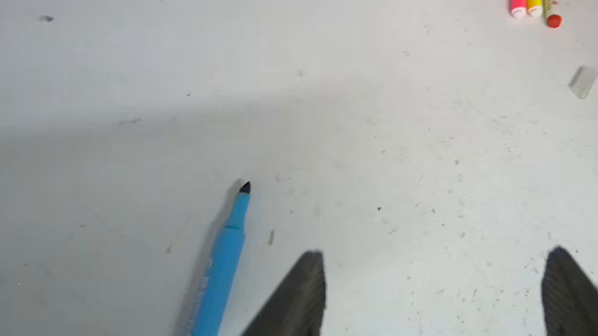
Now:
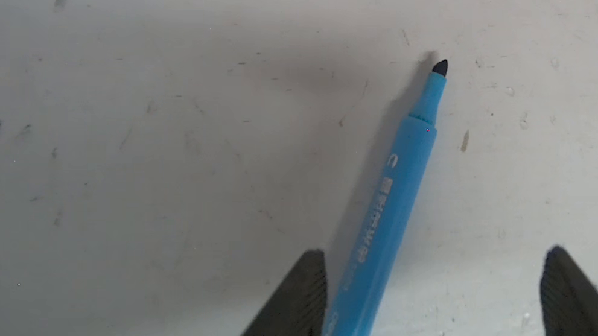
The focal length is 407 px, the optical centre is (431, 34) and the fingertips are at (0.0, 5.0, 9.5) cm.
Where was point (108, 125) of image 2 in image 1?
out of view
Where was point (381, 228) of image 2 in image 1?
[201, 314]
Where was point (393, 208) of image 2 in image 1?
[212, 298]
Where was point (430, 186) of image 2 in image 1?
[243, 275]
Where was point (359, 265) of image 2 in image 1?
out of view
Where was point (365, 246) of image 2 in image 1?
[189, 332]
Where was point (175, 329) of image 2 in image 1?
out of view
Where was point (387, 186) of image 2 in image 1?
[205, 282]
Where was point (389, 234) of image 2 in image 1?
[209, 318]
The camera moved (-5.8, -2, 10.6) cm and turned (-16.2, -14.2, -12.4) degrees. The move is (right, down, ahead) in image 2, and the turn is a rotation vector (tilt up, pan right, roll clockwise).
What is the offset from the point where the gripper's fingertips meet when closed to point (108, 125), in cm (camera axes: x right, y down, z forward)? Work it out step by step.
Match in image 1: out of view, so can't triangulate
Depth by eye ≈ 13.9 cm
Right of the camera ≈ -11.1 cm
Down from the camera ≈ 2.9 cm
From the fingertips = (right, down, depth) − fingertips = (-11.1, 2.9, 13.9) − (0.0, 5.0, 9.5) = (-11.1, -2.1, 4.4) cm
Between the fingers? no
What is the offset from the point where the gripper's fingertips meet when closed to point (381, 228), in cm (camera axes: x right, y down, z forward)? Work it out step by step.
Match in image 1: (201, 314)
Lens distortion: small, but non-square pixels can throw off triangulation
Depth by eye ≈ 14.2 cm
Right of the camera ≈ -1.7 cm
Down from the camera ≈ 6.3 cm
From the fingertips = (right, down, depth) − fingertips = (-1.7, 6.3, 14.2) − (0.0, 5.0, 9.5) = (-1.7, 1.3, 4.7) cm
Between the fingers? no
